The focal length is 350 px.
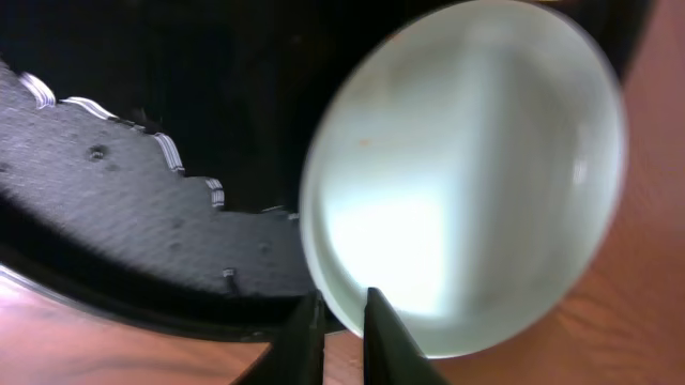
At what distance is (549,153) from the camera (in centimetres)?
19.6

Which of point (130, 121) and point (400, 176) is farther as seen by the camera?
point (400, 176)

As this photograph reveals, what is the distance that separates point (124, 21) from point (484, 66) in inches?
6.05

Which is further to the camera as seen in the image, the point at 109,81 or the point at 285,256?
the point at 285,256

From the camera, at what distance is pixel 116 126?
13.8 cm

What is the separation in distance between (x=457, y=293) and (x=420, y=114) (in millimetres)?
111

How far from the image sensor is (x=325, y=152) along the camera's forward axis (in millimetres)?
157

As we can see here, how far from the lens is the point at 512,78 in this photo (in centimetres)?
17.2

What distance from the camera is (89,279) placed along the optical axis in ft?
0.50

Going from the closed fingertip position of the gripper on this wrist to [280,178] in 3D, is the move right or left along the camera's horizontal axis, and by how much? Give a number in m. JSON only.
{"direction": "left", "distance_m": 0.028}

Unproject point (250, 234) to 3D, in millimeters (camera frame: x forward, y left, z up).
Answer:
(174, 44, -22)

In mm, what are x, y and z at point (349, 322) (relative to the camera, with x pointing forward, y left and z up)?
(179, -5, -68)

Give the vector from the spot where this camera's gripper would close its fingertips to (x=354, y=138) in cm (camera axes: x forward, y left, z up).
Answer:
(6.6, -0.7, 5.9)

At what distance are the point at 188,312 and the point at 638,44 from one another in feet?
1.06

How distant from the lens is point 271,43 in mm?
148

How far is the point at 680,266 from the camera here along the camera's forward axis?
1.218 feet

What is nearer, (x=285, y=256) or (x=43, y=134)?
(x=43, y=134)

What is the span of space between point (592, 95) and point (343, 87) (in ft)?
0.47

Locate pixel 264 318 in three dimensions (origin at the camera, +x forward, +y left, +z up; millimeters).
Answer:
(193, 41, -71)

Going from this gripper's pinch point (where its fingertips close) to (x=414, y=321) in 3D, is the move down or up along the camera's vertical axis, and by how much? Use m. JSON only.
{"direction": "down", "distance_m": 0.041}

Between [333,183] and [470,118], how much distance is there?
78 mm

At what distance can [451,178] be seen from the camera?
0.610 ft

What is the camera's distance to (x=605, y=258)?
1.021 ft

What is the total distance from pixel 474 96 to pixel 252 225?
0.13 meters

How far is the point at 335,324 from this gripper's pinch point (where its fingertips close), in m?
0.12
